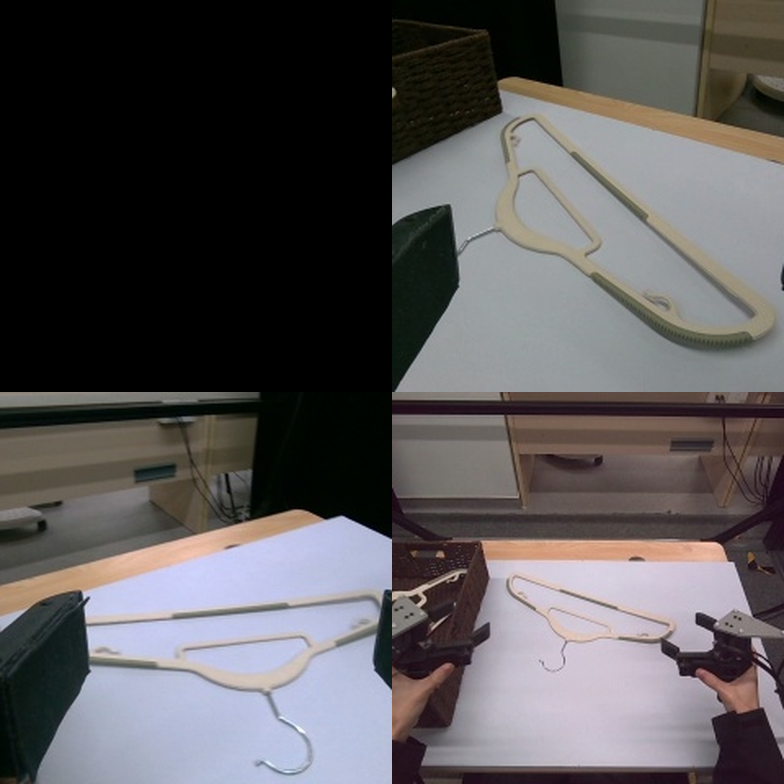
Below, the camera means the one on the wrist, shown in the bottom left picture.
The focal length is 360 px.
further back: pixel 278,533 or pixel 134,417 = pixel 134,417
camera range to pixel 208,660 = 0.37 metres
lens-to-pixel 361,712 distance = 0.33 metres
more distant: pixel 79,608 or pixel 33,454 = pixel 33,454
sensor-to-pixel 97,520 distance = 2.00 metres
